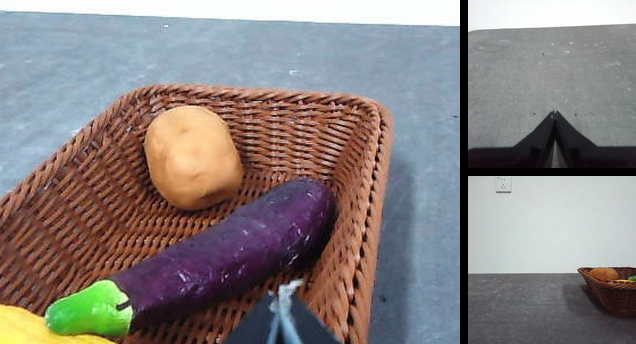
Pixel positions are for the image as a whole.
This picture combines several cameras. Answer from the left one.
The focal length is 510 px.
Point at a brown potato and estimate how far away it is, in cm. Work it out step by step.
Position in the image: (194, 158)
Endpoints: (149, 172), (233, 142)
Size in pixels = sqrt((233 - 149)^2 + (172 - 142)^2) = 89 px
Physical size: about 5.5 cm
Depth = focal length * physical size / size in pixels = 510 * 5.5 / 89 = 31.5 cm
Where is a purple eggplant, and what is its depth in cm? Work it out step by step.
Position in the image: (219, 257)
Endpoints: (181, 242), (213, 303)
Size in pixels = sqrt((213 - 181)^2 + (303 - 242)^2) = 69 px
Physical size: about 3.3 cm
Depth = focal length * physical size / size in pixels = 510 * 3.3 / 69 = 24.4 cm
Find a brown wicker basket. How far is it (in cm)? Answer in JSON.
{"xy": [49, 208], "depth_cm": 28.2}
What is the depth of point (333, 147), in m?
0.363
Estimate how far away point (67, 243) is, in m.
0.287
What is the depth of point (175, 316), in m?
0.230
